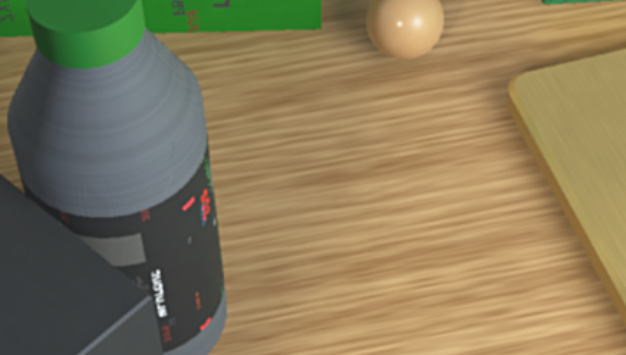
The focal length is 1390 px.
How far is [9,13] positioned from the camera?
1.800 ft

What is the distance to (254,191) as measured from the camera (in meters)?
0.504

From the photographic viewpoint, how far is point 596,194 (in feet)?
1.590

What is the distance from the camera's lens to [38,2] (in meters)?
0.359

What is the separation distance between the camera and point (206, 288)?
436mm

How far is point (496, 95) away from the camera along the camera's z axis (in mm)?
532
